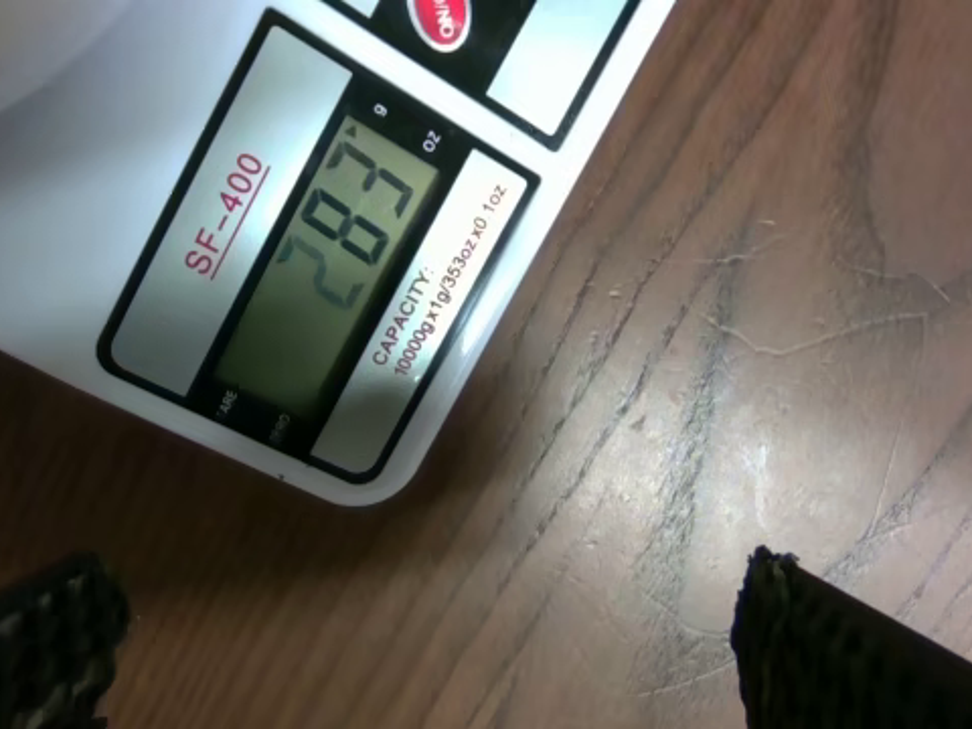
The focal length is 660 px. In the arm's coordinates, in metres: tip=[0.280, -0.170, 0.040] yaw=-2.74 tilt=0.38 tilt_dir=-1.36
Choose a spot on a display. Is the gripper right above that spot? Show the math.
Display: at (339, 246)
Spot straight below the gripper: (413, 495)
Gap right in the picture: about -0.015 m
Gap up in the picture: about 0.053 m
Picture right, in the arm's axes = (cos(yaw), sin(yaw)) = (cos(-2.74), sin(-2.74)) = (-0.920, -0.391)
Picture up, in the arm's axes = (-sin(yaw), cos(yaw)) = (0.391, -0.920)
Move = gap right * picture right + gap up * picture up = -0.015 * (-0.920, -0.391) + 0.053 * (0.391, -0.920) = (0.035, -0.043) m
Target = tip + move = (0.280, -0.170) + (0.035, -0.043) = (0.315, -0.213) m
Length of the move = sqrt(0.035^2 + (-0.043)^2) = 0.055 m
Lined up (within 0.02 m)? 0.055 >= 0.02, so no
